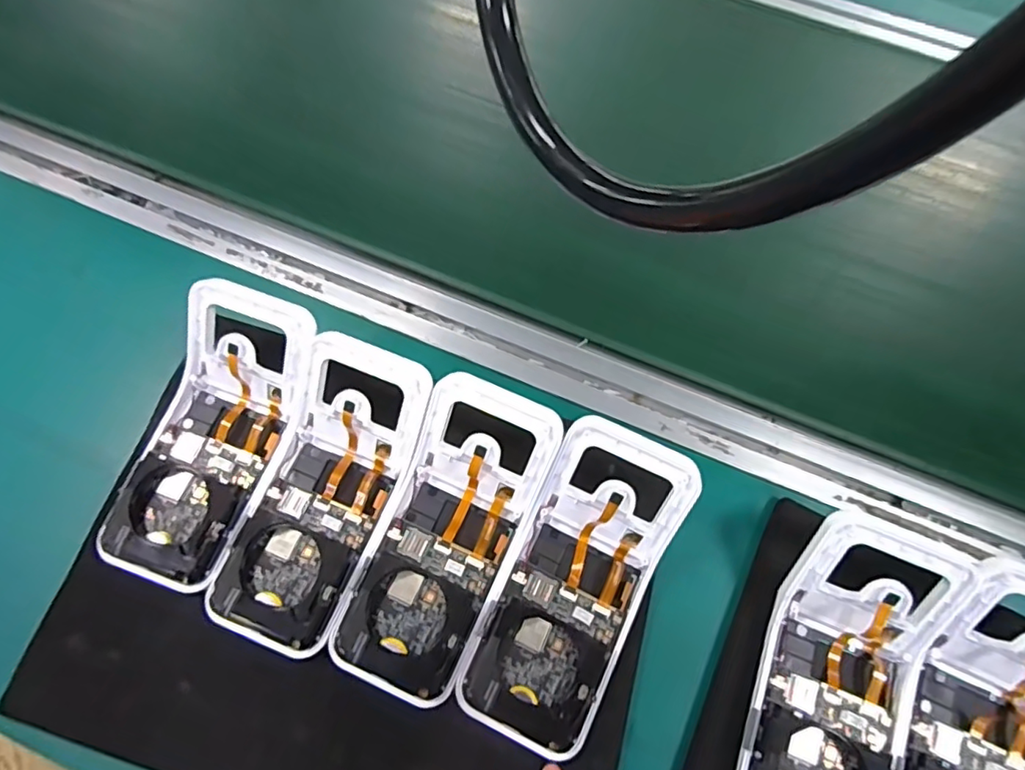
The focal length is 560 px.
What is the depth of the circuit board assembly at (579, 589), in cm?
30.5
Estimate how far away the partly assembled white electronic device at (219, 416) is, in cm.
34.0
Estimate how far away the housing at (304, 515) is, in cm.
33.3
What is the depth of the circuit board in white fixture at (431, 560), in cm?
31.1
